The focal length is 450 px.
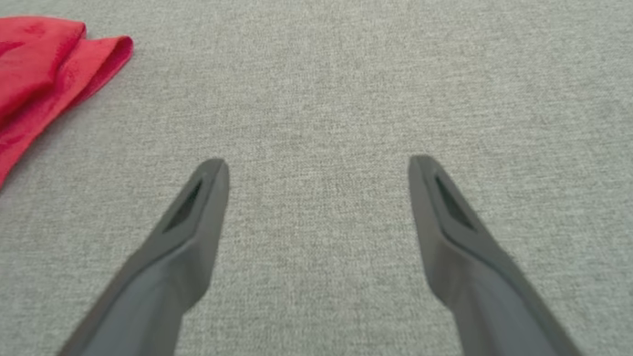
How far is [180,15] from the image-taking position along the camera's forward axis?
25.8cm

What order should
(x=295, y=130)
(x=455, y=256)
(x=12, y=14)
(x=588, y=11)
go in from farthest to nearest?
(x=12, y=14)
(x=588, y=11)
(x=295, y=130)
(x=455, y=256)

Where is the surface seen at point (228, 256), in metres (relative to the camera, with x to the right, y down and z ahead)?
(-0.031, 0.028, 0.162)

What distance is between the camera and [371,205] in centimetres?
16.8

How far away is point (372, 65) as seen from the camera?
8.34 inches

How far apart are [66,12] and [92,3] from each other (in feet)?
0.059

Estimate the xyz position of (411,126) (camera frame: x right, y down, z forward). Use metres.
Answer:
(0.040, -0.022, 0.188)

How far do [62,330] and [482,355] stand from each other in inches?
5.58

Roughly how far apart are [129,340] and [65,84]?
0.611ft

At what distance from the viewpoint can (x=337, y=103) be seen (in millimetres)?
199

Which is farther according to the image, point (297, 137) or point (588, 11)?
point (588, 11)

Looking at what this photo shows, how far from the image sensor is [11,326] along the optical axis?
0.514ft

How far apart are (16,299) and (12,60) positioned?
111 mm

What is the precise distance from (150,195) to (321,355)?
0.295 ft

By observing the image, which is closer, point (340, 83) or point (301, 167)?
point (301, 167)

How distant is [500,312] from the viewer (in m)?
0.071

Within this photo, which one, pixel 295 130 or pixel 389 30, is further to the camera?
pixel 389 30

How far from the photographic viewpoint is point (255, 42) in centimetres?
23.2

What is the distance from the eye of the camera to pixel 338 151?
0.183 m

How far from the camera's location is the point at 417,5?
0.240 m

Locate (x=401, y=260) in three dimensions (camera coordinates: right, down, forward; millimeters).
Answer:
(29, 28, 156)

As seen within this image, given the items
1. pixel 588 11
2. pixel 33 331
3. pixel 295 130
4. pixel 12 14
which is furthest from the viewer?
pixel 12 14
